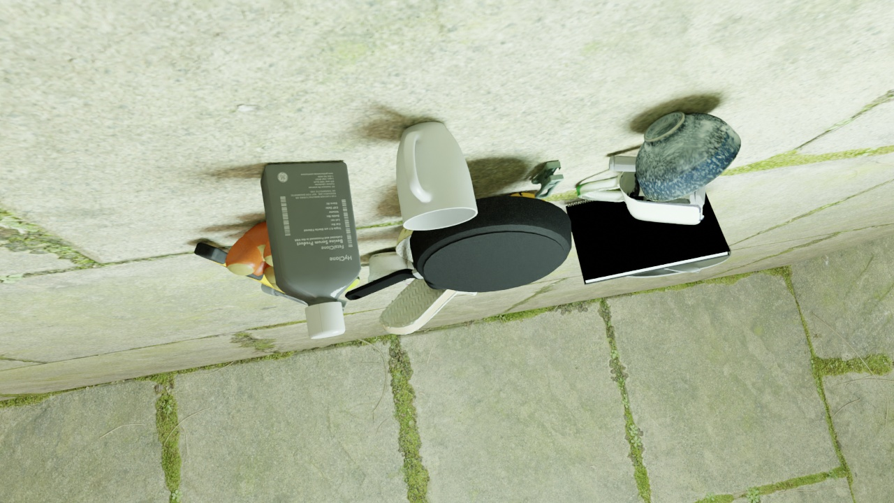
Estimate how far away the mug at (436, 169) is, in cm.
59.3
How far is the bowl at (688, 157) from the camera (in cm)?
69.4
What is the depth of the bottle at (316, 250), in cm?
64.6
